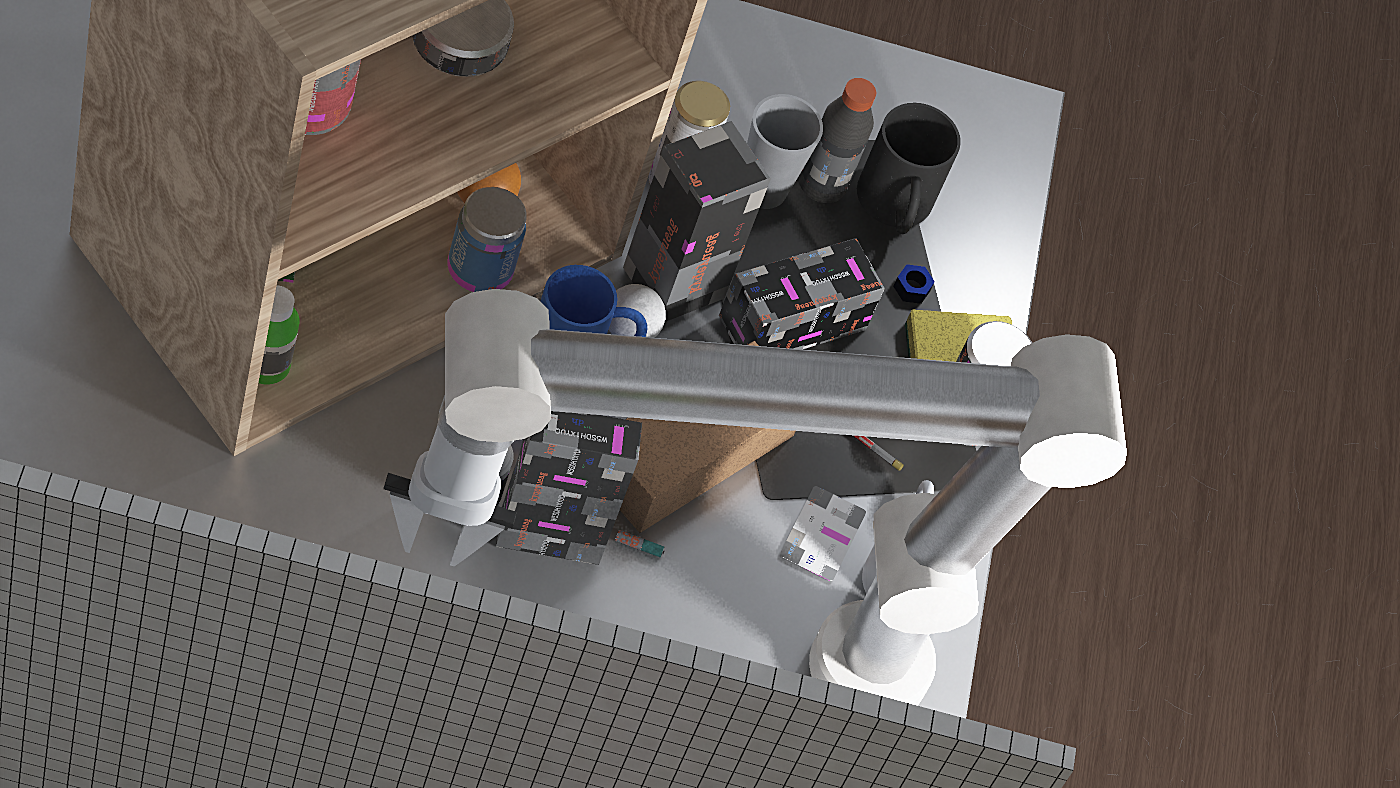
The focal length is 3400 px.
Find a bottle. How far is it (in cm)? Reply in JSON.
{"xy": [840, 143], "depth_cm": 322.6}
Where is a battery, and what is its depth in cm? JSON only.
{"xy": [639, 543], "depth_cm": 305.0}
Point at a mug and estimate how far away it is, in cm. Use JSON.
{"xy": [908, 165], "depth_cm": 322.8}
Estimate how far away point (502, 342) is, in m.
2.645
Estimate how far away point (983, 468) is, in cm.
273.1
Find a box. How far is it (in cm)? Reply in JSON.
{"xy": [803, 298], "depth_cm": 314.9}
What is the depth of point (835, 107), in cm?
321.5
